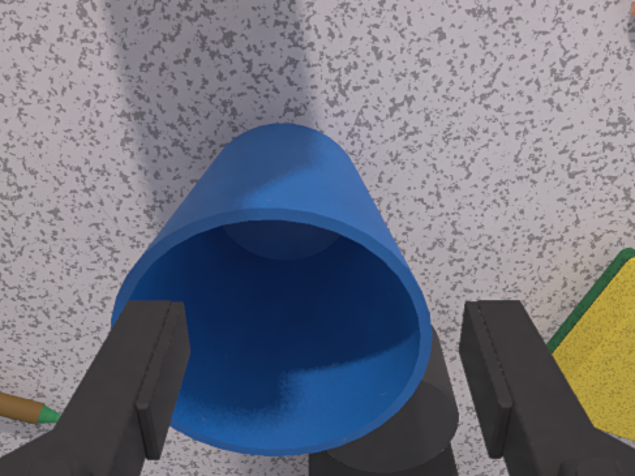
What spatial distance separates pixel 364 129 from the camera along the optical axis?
0.221 m

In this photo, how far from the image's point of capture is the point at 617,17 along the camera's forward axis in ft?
0.666

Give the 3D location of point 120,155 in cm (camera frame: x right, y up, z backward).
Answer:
(-6.9, 2.9, -22.6)

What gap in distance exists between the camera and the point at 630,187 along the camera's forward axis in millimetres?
234

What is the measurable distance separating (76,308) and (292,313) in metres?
0.097

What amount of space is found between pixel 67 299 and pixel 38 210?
4.0 cm

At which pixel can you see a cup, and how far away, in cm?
(286, 299), 22.7 cm

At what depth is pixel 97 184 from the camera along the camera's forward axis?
9.10 inches

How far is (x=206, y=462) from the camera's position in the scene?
0.307 metres

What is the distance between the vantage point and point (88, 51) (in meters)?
0.207

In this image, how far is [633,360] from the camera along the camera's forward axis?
0.790 feet

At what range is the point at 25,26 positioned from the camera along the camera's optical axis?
0.666 feet

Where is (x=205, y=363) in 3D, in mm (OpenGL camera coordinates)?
(-34, -38, -193)
